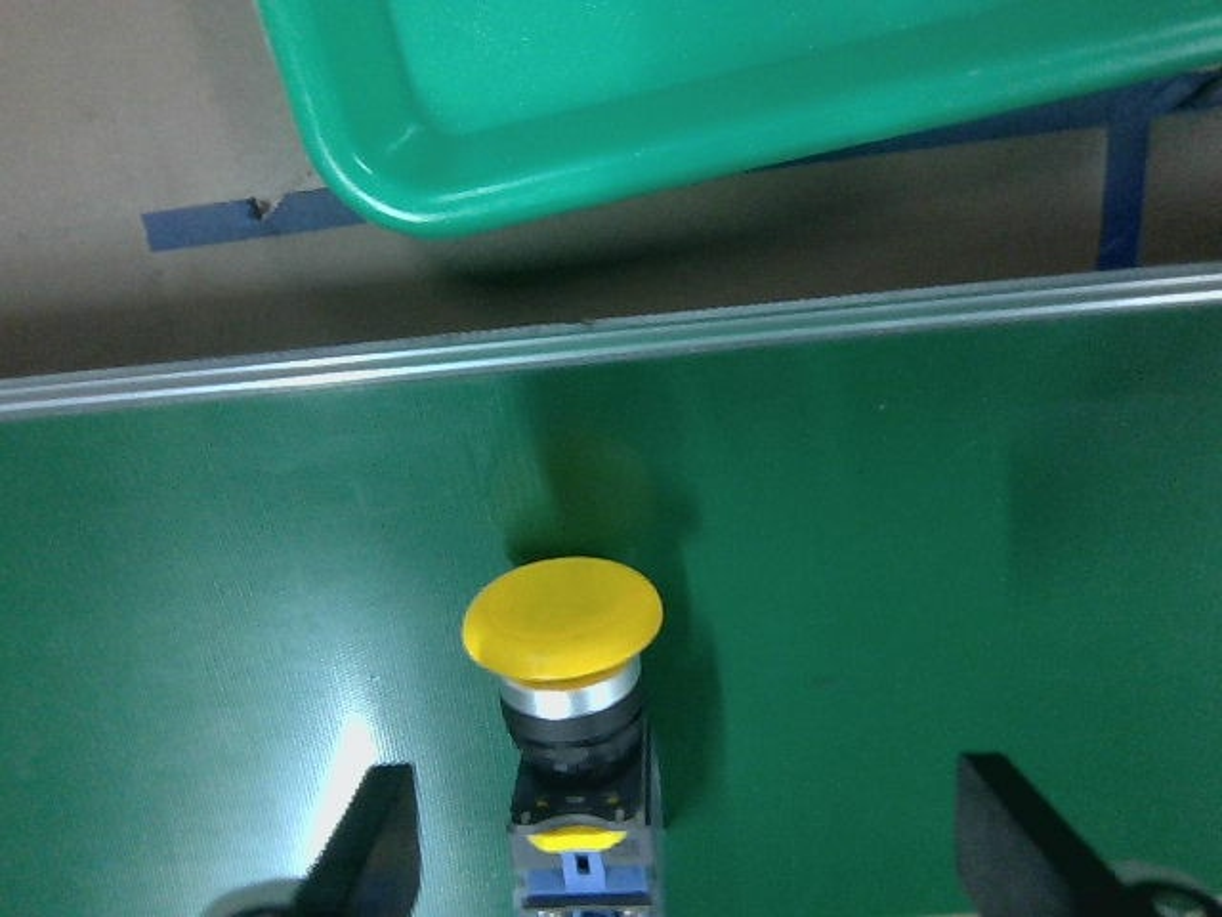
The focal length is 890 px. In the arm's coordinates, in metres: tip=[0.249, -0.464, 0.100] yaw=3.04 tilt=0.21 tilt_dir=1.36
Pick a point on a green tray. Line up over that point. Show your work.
Green tray: pixel (455, 115)
Spot straight below the gripper: (672, 670)
Offset right in the image ≈ -0.050 m
Offset up in the image ≈ 0.118 m
Image right, in the arm's axes = (cos(yaw), sin(yaw)) = (cos(3.04), sin(3.04)) = (-0.995, 0.101)
Image up, in the arm's axes = (-sin(yaw), cos(yaw)) = (-0.101, -0.995)
Move = offset right × image right + offset up × image up = -0.050 × (-0.995, 0.101) + 0.118 × (-0.101, -0.995) = (0.038, -0.122) m
New position = tip + move = (0.249, -0.464) + (0.038, -0.122) = (0.287, -0.586) m
Length of the move = √(0.038² + (-0.122)²) = 0.128 m
Lined up already (within 0.02 m)? 0.128 ≥ 0.02, so no
